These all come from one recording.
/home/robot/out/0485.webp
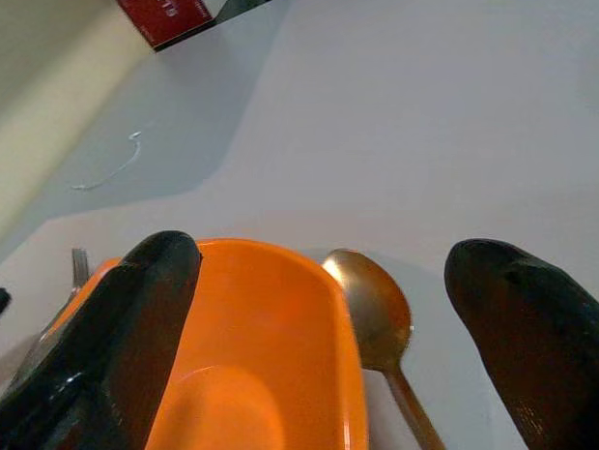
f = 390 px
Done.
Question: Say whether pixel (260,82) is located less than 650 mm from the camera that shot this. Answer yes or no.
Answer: Yes.

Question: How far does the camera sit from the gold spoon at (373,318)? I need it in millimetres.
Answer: The gold spoon at (373,318) sits about 185 mm away.

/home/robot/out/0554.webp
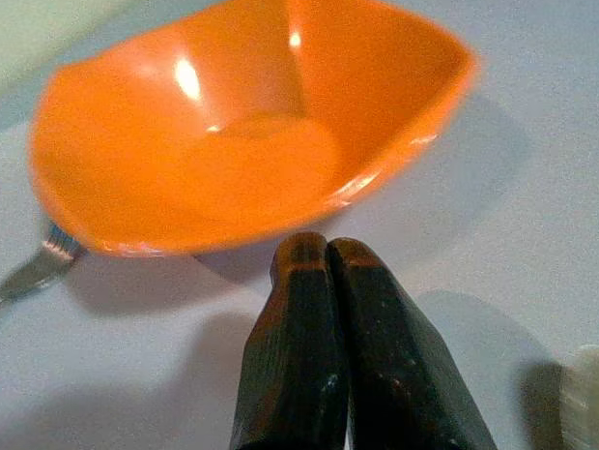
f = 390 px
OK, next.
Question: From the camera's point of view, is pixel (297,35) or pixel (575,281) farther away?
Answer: My answer is pixel (297,35).

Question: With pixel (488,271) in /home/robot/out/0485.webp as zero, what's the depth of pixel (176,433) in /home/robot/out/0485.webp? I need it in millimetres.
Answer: Around 111 mm deeper.

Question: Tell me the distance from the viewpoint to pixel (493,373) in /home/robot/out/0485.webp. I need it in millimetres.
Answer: Around 84 mm.

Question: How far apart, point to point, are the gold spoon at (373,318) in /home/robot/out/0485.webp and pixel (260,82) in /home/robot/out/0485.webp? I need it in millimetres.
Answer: Approximately 302 mm.

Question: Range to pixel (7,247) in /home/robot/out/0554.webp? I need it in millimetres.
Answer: Roughly 185 mm from the viewpoint.

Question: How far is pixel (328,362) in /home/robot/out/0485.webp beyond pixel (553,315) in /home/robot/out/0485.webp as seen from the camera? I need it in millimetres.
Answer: 71 mm more distance.

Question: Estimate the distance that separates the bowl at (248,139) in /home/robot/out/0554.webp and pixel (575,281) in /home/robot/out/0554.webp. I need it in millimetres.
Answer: It comes to 162 mm.

